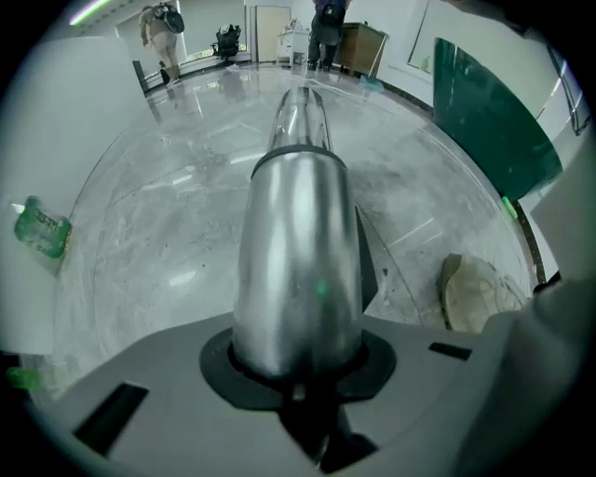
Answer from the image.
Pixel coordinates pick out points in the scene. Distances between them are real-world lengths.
Input: dist the point at (393, 185) to the point at (252, 126)? No need to be exact.
Output: about 0.29 metres
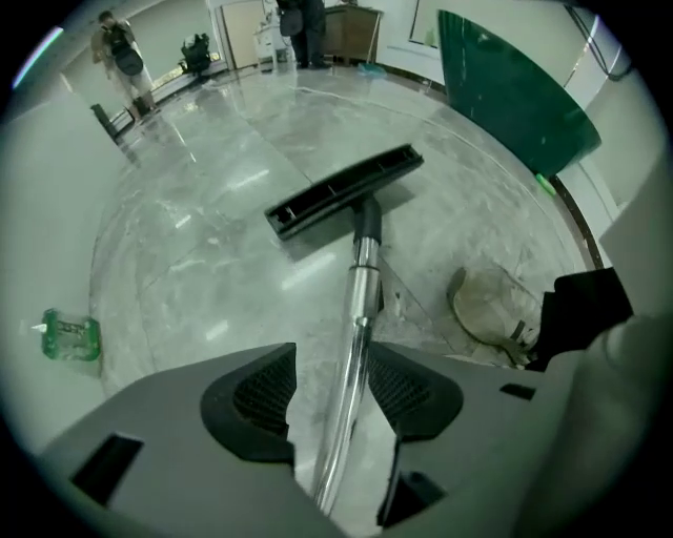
Input: dist the point at (314, 146) to the point at (353, 138)? No need to be exact.
Output: about 0.11 metres
